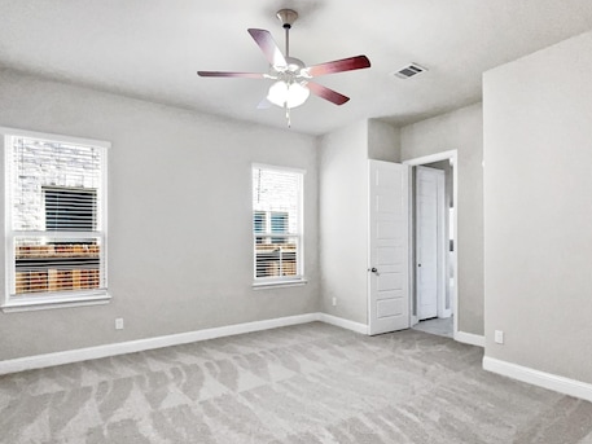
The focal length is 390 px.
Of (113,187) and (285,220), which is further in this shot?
(285,220)

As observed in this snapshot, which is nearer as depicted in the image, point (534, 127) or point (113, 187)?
point (534, 127)

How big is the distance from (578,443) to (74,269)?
15.8ft

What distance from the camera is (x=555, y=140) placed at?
322cm

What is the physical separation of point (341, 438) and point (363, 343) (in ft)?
7.69

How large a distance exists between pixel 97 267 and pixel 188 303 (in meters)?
1.12

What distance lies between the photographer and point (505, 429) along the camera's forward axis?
2.46m

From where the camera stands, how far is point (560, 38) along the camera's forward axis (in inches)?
124

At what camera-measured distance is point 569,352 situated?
9.88ft

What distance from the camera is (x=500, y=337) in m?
3.53

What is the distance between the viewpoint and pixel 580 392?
2889mm

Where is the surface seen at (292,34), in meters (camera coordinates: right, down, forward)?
(-0.02, -1.51, 3.25)

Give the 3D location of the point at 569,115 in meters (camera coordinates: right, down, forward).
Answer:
(2.27, -0.88, 3.13)

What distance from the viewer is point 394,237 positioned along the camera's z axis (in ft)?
17.8

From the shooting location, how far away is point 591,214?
9.68 feet

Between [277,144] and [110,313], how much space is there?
318 centimetres

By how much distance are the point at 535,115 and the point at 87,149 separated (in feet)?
15.0

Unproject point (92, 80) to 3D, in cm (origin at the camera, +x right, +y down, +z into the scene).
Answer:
(-210, -145, 429)

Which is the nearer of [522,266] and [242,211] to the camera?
[522,266]

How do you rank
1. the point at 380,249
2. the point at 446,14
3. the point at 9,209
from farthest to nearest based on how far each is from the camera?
the point at 380,249, the point at 9,209, the point at 446,14

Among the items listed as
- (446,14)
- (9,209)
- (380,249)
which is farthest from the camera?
(380,249)

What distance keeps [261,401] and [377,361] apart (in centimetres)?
150

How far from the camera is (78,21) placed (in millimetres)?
3175
